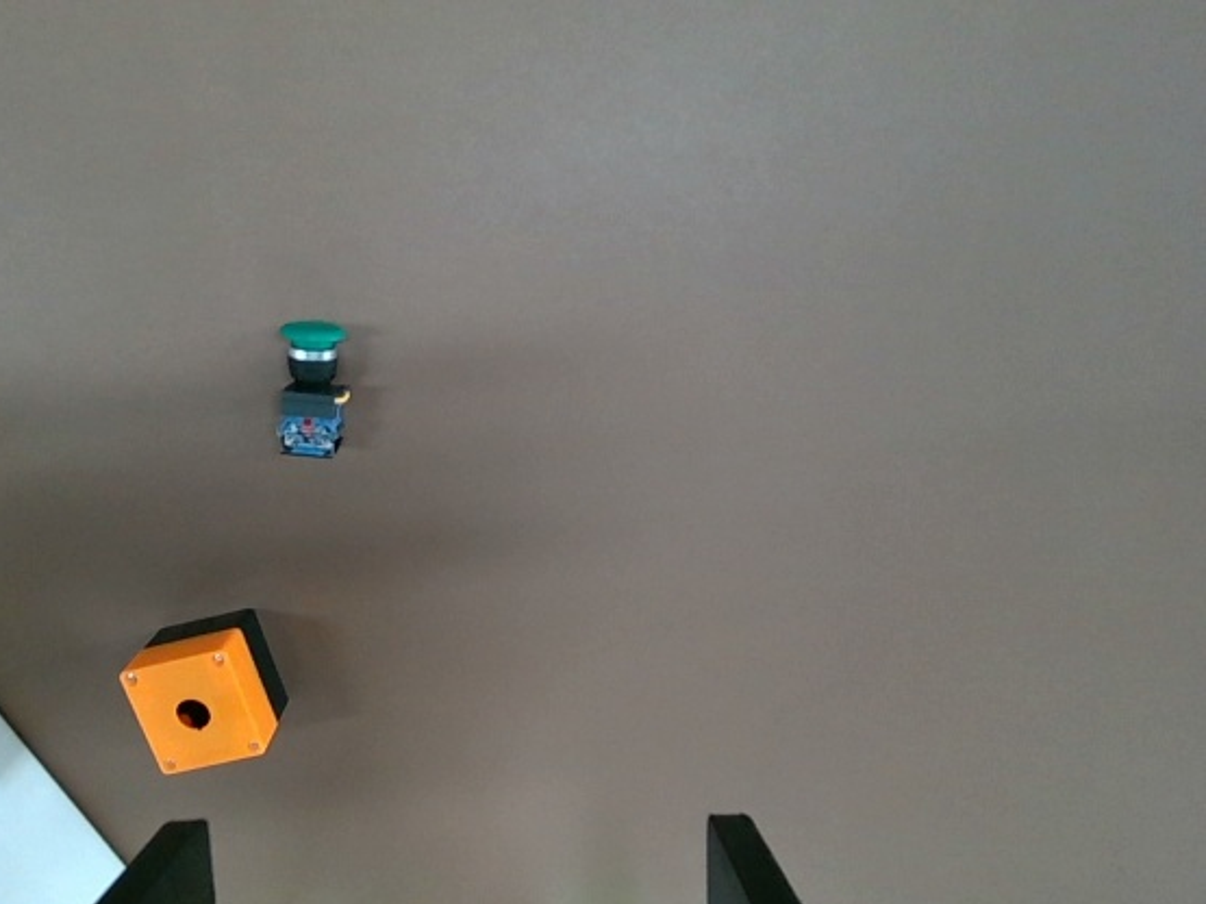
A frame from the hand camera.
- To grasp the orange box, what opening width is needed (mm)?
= 92
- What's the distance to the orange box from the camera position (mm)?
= 525
